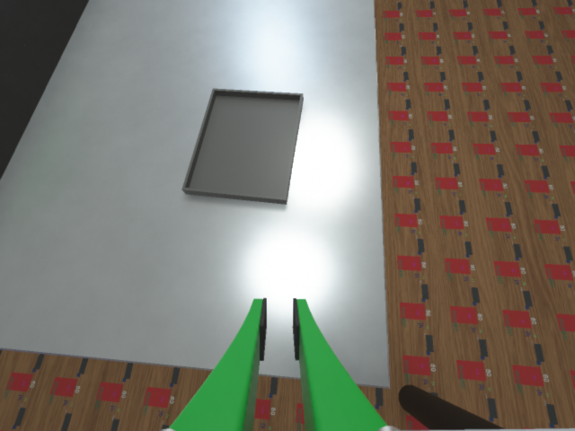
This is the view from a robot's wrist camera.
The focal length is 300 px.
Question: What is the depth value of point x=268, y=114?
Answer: It's about 44.8 centimetres away.

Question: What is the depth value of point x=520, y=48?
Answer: It's about 164.1 centimetres away.

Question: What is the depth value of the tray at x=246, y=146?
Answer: It's about 42.9 centimetres away.

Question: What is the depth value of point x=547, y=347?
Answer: It's about 109.8 centimetres away.

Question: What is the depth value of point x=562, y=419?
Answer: It's about 101.5 centimetres away.

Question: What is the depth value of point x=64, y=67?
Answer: It's about 52.5 centimetres away.

